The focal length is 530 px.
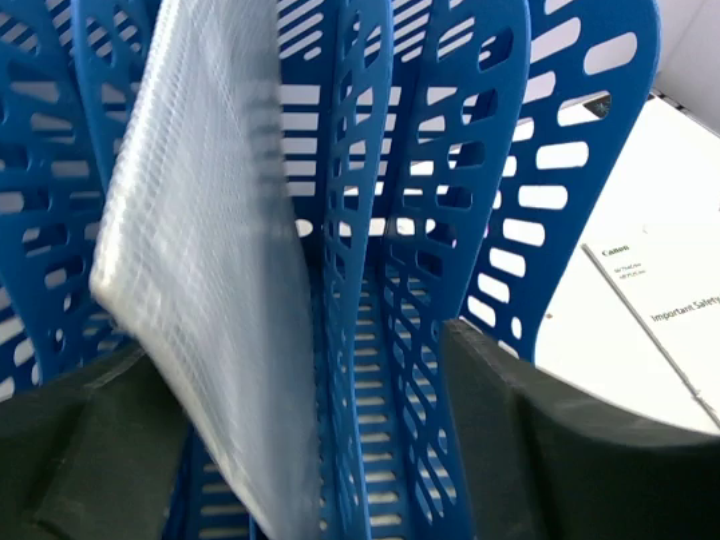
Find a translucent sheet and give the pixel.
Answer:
(214, 239)

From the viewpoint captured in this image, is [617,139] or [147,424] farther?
[617,139]

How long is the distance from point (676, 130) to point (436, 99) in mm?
501

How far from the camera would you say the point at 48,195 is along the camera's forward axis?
0.263 metres

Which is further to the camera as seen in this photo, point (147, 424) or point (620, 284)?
point (620, 284)

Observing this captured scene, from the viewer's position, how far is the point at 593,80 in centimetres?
23.2

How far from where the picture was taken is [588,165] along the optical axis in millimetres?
238

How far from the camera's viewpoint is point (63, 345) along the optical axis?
275 mm

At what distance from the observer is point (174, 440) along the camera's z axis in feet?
0.416

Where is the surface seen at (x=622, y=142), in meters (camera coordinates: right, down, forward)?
(0.107, -0.052, 0.218)

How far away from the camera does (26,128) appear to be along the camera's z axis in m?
0.238

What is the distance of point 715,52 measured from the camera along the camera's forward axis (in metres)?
0.697

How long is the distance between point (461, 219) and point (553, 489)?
0.199 m

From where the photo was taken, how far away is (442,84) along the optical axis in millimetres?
282

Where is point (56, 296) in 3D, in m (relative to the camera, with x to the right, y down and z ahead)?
(-0.160, 0.014, 0.268)

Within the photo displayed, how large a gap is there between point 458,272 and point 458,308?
0.019 meters

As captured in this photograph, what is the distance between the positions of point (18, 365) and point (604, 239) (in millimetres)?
515
